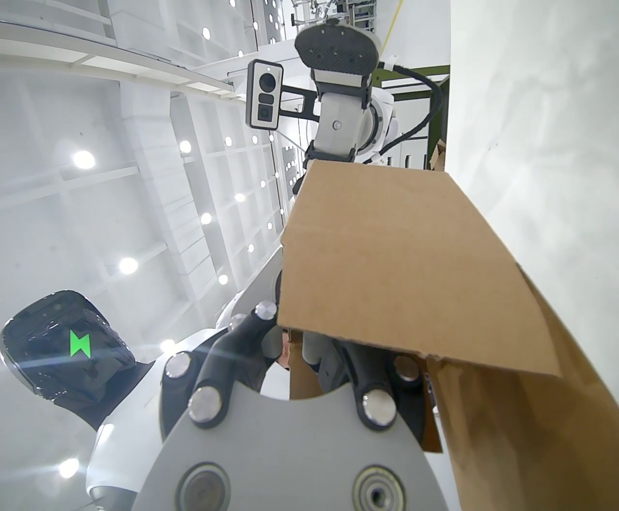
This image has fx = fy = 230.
**Question:** Depth to the spot at (82, 270), please. (Unit: feet) A rough figure will do.
**Answer:** 10 feet.

**Question:** How much extra distance from the camera does the spot at (103, 131) have compared with the carton near (396, 271) in feet? A rough figure will do.
**Answer:** 11 feet.

**Question:** If I drew a straight line from the spot at (108, 94) to the carton near (396, 271), how long would it be in feet? A rough figure will do.
**Answer:** 17 feet.

